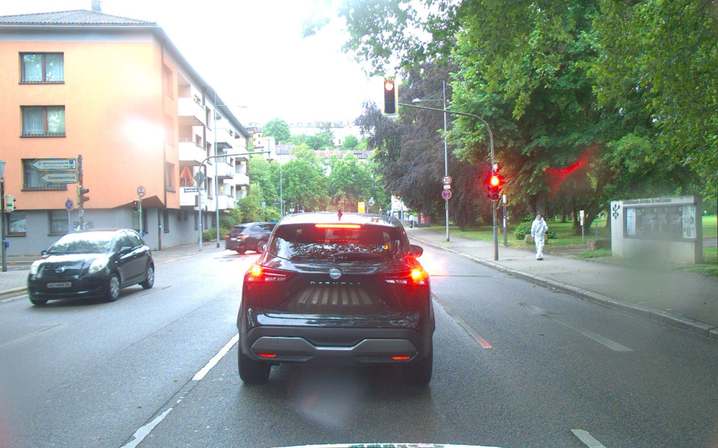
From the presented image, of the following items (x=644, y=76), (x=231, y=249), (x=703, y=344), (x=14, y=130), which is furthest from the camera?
(x=14, y=130)

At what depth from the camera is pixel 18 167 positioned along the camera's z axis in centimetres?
3284

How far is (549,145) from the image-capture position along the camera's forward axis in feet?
105

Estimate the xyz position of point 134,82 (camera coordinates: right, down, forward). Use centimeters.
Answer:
(-1271, -726, 3326)

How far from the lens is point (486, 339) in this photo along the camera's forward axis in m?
8.05

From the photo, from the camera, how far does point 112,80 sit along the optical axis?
109 feet

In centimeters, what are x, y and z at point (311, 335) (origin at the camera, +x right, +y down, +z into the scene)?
(-44, 91, 501)

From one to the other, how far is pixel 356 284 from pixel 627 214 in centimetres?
1723

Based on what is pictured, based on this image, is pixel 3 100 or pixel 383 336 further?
pixel 3 100

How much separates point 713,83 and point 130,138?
27973 mm

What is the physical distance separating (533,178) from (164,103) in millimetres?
21375

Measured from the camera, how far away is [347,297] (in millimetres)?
5100

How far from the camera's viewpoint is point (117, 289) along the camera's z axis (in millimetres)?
12732

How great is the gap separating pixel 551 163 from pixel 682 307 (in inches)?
950

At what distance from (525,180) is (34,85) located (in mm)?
28249

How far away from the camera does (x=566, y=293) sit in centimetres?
1361

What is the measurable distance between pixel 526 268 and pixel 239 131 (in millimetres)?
54821

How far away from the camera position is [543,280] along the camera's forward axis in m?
16.1

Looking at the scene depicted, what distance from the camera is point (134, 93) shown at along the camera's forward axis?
33.3m

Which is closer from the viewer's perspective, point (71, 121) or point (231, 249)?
point (231, 249)

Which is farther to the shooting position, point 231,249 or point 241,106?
point 241,106

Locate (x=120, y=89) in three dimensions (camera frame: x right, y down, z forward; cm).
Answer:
(-1343, -688, 3321)

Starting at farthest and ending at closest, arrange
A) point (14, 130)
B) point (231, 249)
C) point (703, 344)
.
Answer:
point (14, 130), point (231, 249), point (703, 344)
